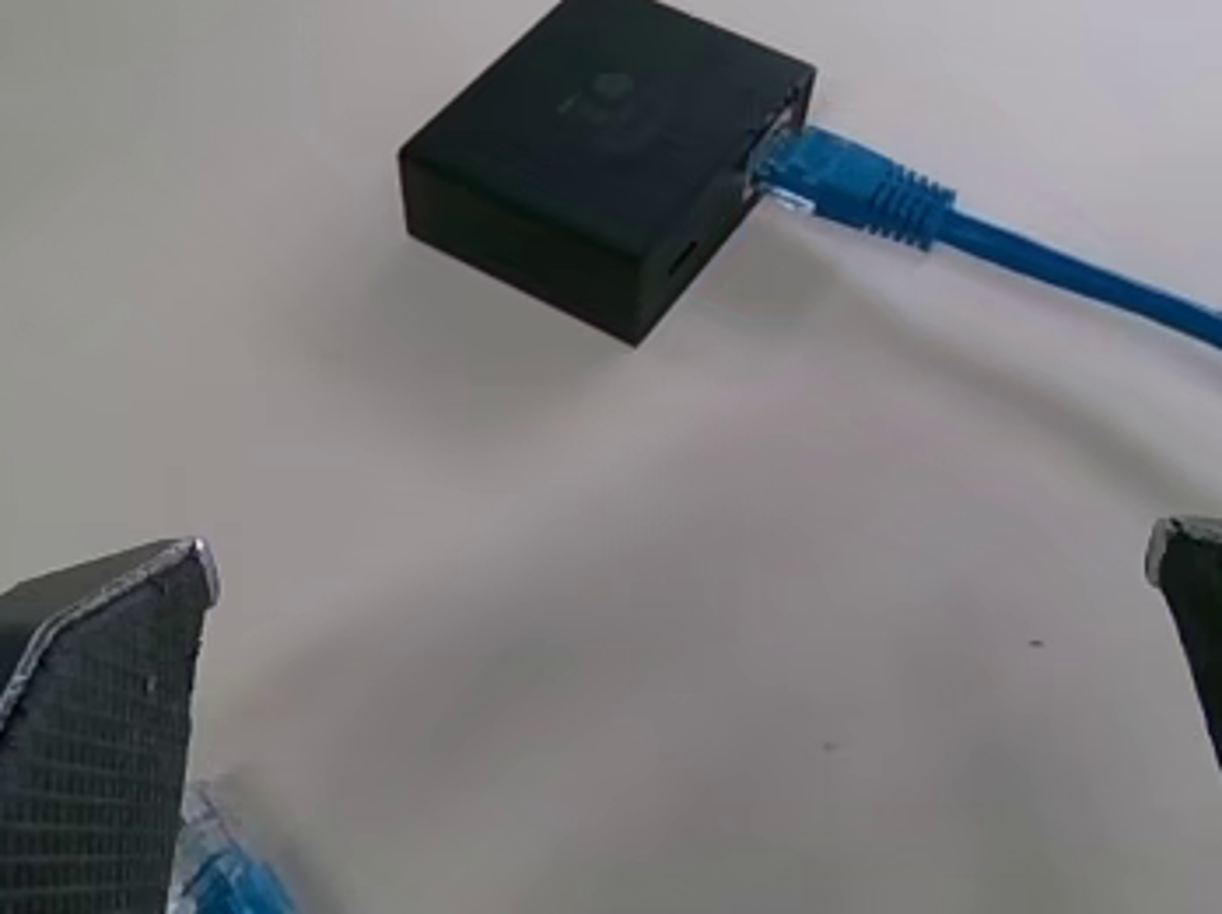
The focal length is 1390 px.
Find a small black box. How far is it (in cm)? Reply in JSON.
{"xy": [582, 173], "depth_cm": 20.5}
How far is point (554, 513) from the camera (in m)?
0.189
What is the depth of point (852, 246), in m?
0.222
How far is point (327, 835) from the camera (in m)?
0.161
